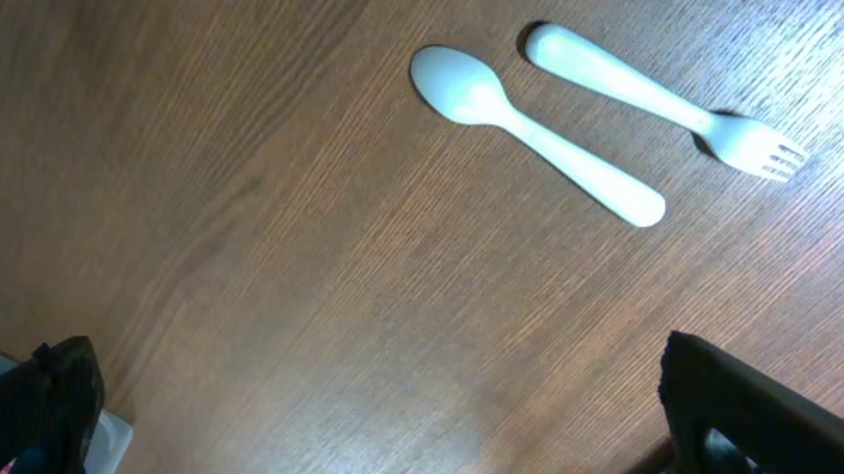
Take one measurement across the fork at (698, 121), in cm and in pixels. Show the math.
Actual size ≈ 15.8 cm
Opposite edges: (527, 39), (797, 169)
Apparent size = √((797 − 527)² + (169 − 39)²) = 300 px
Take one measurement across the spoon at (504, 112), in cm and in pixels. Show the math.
Actual size ≈ 15.7 cm
Opposite edges: (413, 60), (664, 204)
Apparent size = √((664 − 413)² + (204 − 60)²) = 289 px
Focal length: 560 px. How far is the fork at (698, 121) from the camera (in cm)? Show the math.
Distance from the camera = focal length × actual size ÷ apparent size = 560 × 15.8 ÷ 300 = 29.5 cm
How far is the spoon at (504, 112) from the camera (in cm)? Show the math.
Distance from the camera = focal length × actual size ÷ apparent size = 560 × 15.7 ÷ 289 = 30.4 cm
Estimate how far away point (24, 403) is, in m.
0.07
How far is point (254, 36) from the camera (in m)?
0.29
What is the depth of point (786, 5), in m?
0.26
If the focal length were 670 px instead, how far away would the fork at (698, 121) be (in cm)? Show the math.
Distance from the camera = focal length × actual size ÷ apparent size = 670 × 15.8 ÷ 300 = 35.3 cm
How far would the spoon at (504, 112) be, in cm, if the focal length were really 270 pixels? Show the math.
Distance from the camera = focal length × actual size ÷ apparent size = 270 × 15.7 ÷ 289 = 14.7 cm
